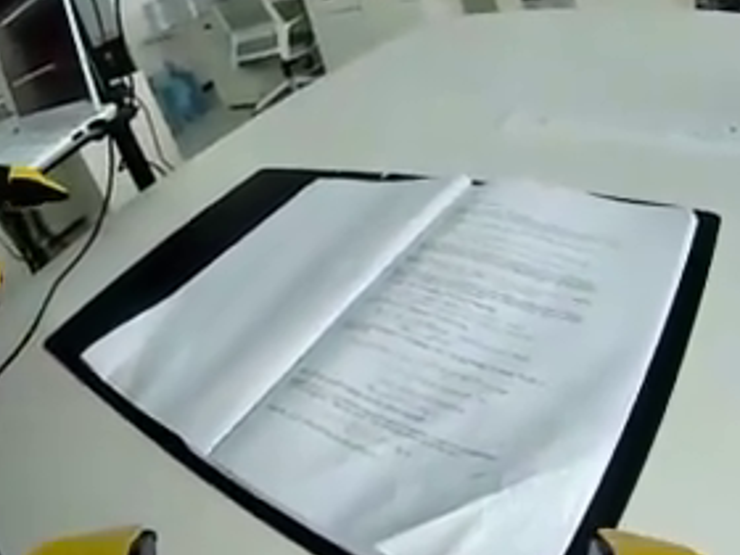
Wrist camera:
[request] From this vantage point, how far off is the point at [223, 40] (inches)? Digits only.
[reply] 134.1
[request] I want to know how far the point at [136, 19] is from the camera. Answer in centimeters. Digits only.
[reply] 382.6
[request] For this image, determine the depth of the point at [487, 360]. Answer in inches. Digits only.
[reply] 11.3
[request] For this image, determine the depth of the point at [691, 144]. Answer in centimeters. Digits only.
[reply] 43.3
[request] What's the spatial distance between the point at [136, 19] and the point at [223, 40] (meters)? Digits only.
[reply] 1.081
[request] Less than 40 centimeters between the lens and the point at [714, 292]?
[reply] yes
